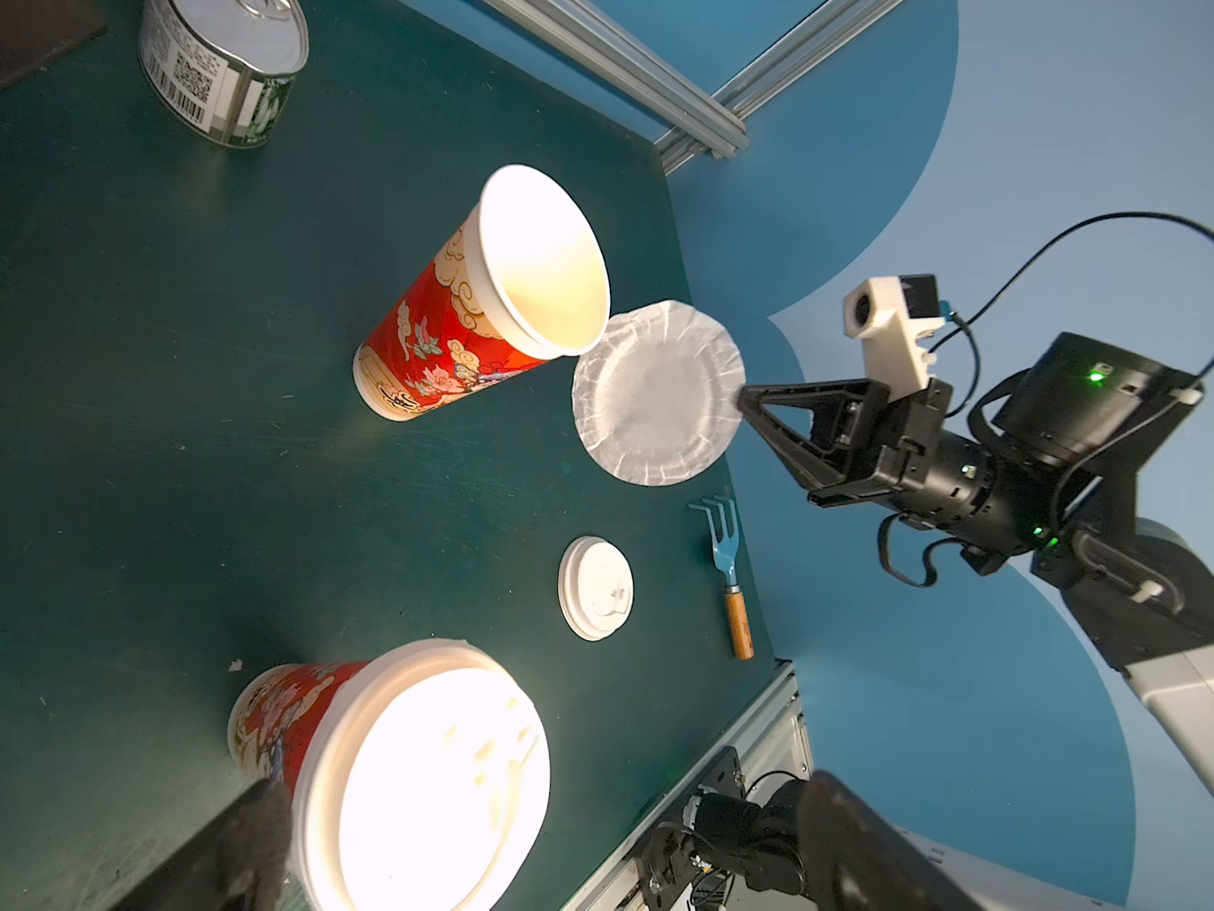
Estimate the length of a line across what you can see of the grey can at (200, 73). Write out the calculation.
Actual span ≈ 8.6 cm
Endpoints: (144, 73), (297, 73)
Span in the image = 297 - 144 = 153 px
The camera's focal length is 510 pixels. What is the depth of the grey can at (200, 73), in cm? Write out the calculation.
Depth = focal length × actual span / span in the image = 510 × 8.6 / 153 = 28.7 cm
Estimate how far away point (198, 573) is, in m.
0.277
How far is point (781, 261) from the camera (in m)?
0.678
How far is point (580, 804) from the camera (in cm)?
44.1
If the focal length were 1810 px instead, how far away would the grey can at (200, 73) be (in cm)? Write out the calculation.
Depth = focal length × actual span / span in the image = 1810 × 8.6 / 153 = 101.7 cm
